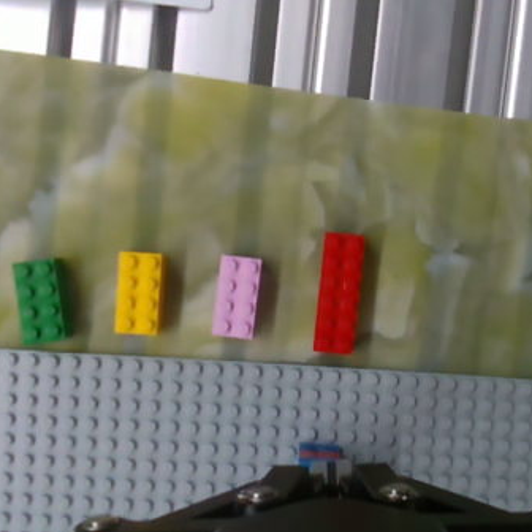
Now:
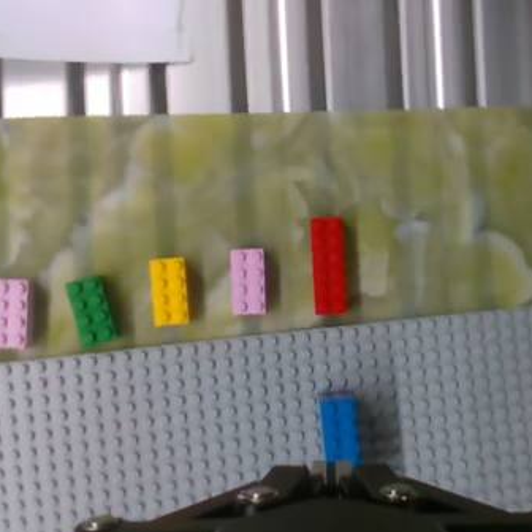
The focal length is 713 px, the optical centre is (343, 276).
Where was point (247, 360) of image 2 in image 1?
[221, 389]
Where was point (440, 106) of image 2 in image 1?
[510, 116]
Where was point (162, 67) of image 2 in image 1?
[172, 11]
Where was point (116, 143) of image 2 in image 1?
[102, 97]
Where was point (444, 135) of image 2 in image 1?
[508, 152]
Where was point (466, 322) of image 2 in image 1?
[495, 388]
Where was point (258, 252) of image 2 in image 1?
[255, 263]
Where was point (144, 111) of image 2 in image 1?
[143, 64]
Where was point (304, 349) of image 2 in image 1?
[292, 388]
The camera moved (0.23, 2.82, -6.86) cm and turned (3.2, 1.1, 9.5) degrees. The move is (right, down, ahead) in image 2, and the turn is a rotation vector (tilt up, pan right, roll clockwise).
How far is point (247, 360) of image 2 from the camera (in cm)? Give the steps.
Same point in image 1: (221, 389)
Lens distortion: small
Without the rotation = (221, 389) rotated by (-3.2, -1.1, -9.5) degrees = (229, 451)
Shift in y = 451 - 360 = 91 px
Pixels from centre = 451 - 276 = 175 px
Depth = (focal length * move down - pixels from centre * move ahead) / shift = (713 * 2.82 - 175 * (-6.86)) / 91 = (2010.66 - (-1200.5)) / 91 = 3211.16 / 91 = 35.3 cm
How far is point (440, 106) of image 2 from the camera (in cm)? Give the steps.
Same point in image 1: (510, 116)
Lens distortion: small
Without the rotation = (510, 116) rotated by (-3.2, -1.1, -9.5) degrees = (469, 134)
Shift in x = 469 - 440 = 29 px
Pixels from centre = 469 - 343 = 126 px
Depth = (focal length * move right - pixels from centre * move ahead) / shift = (713 * 0.23 - 126 * (-6.86)) / 29 = (163.99 - (-864.36)) / 29 = 1028.35 / 29 = 35.5 cm
